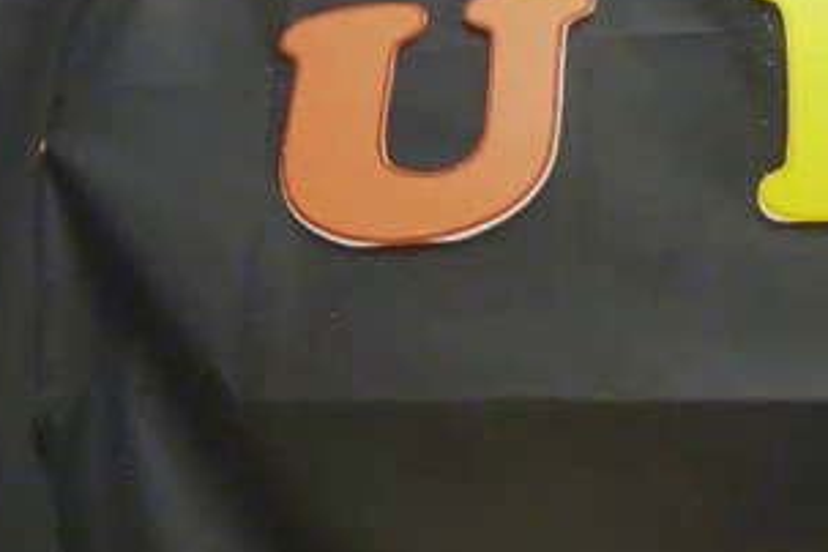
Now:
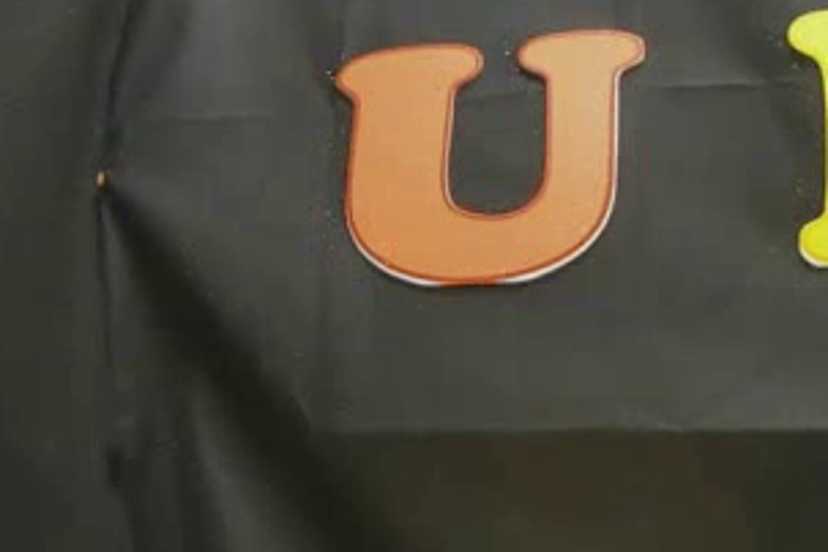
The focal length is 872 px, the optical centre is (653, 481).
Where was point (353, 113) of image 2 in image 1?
[294, 74]
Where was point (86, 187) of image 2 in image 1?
[28, 153]
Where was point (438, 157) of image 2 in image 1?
[377, 114]
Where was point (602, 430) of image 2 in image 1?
[539, 400]
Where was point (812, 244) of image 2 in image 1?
[773, 197]
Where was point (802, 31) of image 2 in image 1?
out of view
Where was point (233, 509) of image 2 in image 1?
[162, 485]
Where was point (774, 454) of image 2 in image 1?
[728, 428]
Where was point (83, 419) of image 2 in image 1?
[13, 390]
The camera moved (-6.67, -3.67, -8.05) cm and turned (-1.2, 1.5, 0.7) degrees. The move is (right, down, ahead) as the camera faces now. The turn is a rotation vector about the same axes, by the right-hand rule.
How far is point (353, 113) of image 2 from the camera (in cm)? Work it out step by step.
Same point in image 1: (294, 74)
Lens distortion: too large to triangulate
Depth ≈ 78.1 cm
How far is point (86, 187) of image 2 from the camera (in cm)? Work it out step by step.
Same point in image 1: (28, 153)
Lens distortion: too large to triangulate
Depth ≈ 71.7 cm
